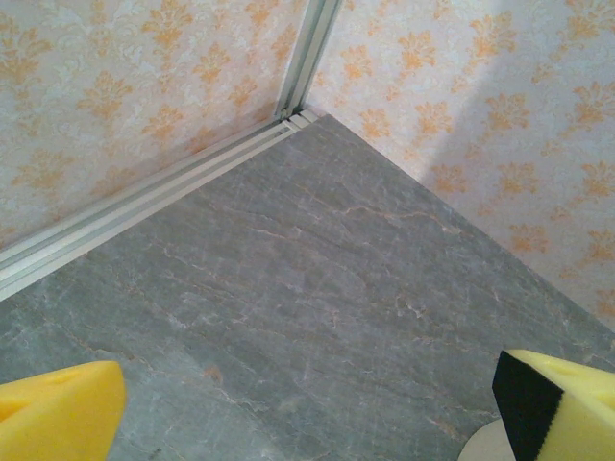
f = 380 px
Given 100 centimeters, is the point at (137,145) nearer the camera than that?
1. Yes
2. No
1. Yes
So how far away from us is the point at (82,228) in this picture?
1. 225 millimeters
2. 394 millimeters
2. 394 millimeters
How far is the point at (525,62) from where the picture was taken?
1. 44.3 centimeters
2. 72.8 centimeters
1. 44.3 centimeters
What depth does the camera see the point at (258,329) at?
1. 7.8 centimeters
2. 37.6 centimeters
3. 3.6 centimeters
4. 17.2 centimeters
2. 37.6 centimeters
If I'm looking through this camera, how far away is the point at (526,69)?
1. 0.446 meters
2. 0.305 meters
1. 0.446 meters
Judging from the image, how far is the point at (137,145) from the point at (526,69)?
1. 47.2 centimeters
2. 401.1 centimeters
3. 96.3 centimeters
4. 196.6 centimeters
1. 47.2 centimeters
